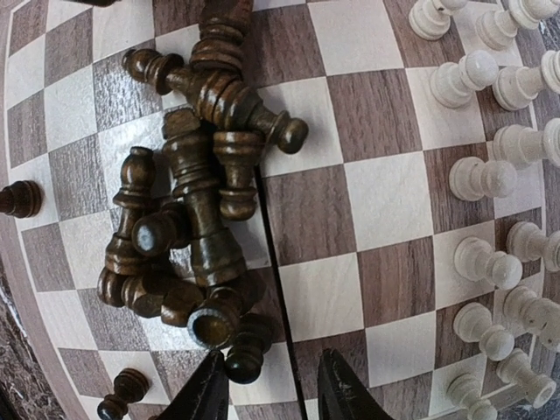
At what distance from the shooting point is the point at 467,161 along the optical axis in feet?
0.288

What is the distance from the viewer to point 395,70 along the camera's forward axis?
9.3cm

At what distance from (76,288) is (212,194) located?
81 millimetres

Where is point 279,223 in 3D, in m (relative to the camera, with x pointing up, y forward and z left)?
(-0.004, 0.100, -0.003)

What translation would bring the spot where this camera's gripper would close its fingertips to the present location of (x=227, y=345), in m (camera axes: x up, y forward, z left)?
(0.016, -0.019, 0.012)

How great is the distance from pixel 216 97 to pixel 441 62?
0.084 m

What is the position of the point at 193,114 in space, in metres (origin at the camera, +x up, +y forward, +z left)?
(0.030, 0.088, 0.024)

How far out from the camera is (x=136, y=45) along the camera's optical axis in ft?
0.317

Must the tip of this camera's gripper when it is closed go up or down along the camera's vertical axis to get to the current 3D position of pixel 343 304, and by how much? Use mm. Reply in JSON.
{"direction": "up", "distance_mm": 18}

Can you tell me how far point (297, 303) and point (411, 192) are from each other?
56mm

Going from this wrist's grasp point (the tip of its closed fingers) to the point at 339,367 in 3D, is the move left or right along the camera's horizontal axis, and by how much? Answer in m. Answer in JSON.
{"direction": "right", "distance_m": 0.019}

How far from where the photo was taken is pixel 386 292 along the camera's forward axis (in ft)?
0.332

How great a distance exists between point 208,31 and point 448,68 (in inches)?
3.15

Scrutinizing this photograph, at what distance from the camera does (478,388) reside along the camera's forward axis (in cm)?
9.4

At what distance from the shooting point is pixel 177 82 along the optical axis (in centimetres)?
8.6

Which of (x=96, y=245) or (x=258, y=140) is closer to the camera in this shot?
(x=258, y=140)

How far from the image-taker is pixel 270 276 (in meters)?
0.103

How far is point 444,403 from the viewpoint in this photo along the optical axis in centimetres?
10.6

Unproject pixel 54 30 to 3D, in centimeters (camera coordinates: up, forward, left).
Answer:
(8.5, 9.8, 10.2)

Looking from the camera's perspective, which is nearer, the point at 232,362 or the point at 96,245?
the point at 232,362

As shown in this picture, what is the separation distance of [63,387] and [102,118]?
0.474 feet

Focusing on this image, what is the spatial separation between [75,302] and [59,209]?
4.2cm

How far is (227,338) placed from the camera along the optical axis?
0.074 meters

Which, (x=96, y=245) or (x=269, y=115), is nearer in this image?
(x=269, y=115)

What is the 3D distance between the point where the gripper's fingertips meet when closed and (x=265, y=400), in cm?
3.2
